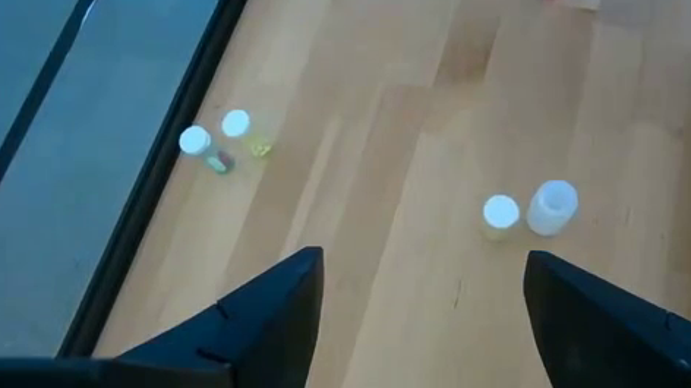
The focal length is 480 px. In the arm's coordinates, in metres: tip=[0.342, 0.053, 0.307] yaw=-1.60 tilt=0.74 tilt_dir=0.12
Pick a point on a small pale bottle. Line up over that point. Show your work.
Small pale bottle: pixel (195, 141)
Spot straight below the gripper: (447, 350)
Error right in the image ≈ -0.219 m
Error up in the image ≈ 0.180 m
Image right, in the arm's axes = (cos(yaw), sin(yaw)) = (cos(-1.60), sin(-1.60)) = (-0.029, -1.000)
Image up, in the arm's axes = (-sin(yaw), cos(yaw)) = (1.000, -0.029)
Move = error right × image right + error up × image up = -0.219 × (-0.029, -1.000) + 0.180 × (1.000, -0.029) = (0.186, 0.214) m
New position = tip + move = (0.342, 0.053) + (0.186, 0.214) = (0.528, 0.267) m
Length of the move = √(0.186² + 0.214²) = 0.284 m
Lined up before the move (within 0.02 m)? 0.284 ≥ 0.02, so no
